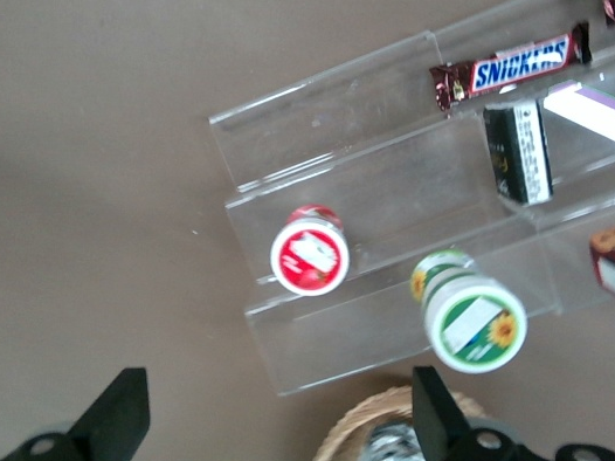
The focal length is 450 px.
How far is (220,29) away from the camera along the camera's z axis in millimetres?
450

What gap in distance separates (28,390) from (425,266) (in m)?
0.51

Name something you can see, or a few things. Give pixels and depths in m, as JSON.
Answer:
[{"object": "green gum", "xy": [471, 311], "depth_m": 0.260}]

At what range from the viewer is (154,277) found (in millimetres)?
512

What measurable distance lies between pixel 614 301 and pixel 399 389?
0.26 metres

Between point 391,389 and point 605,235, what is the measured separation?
0.29 m

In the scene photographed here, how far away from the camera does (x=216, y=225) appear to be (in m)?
0.49

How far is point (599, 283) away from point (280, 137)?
1.029 feet

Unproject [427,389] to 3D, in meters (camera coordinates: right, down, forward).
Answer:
(0.032, 0.042, 0.121)

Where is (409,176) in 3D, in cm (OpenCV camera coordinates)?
(10.7, -5.7, 47.1)

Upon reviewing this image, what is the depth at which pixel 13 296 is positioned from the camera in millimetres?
526

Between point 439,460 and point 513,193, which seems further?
point 513,193

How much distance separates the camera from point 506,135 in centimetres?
32.8

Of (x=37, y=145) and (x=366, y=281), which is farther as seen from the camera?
(x=37, y=145)

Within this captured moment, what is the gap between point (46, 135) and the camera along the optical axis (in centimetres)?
48.2

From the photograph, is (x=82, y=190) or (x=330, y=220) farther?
(x=82, y=190)

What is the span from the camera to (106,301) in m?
0.52

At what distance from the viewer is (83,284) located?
51.9 cm
